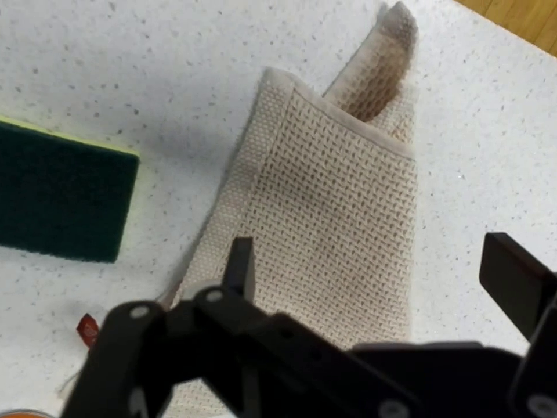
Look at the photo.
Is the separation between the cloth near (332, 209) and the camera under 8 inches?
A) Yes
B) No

B)

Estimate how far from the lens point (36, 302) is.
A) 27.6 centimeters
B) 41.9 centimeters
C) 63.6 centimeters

A)

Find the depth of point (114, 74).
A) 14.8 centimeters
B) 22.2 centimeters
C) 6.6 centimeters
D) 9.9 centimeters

B)

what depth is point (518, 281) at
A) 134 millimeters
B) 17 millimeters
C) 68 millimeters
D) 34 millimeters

A)

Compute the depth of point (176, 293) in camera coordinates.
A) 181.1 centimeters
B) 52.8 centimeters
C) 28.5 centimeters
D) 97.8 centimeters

C)

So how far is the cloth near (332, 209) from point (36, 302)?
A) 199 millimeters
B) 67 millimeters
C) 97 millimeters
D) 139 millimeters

A)

